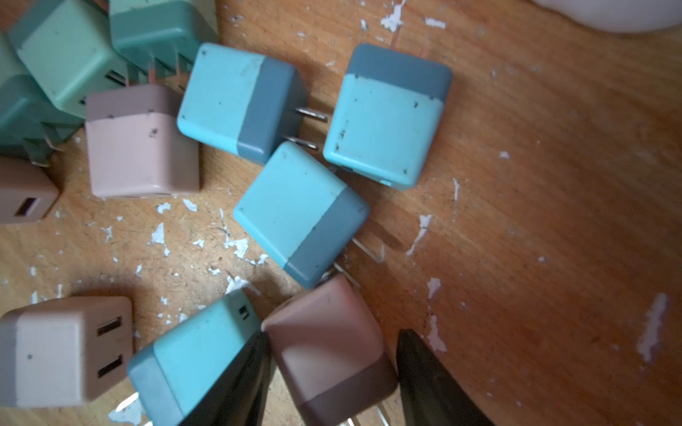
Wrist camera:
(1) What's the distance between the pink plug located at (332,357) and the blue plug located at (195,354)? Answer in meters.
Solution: It's about 0.061 m.
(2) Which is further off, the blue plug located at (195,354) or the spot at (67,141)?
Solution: Probably the spot at (67,141).
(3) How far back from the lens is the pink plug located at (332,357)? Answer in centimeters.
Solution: It's 8.2 cm away.
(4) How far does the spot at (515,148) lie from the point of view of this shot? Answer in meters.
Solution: Maybe 0.112 m.
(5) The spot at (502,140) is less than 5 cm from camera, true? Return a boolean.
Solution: False
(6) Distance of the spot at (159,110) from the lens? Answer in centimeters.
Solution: The depth is 10.5 cm.
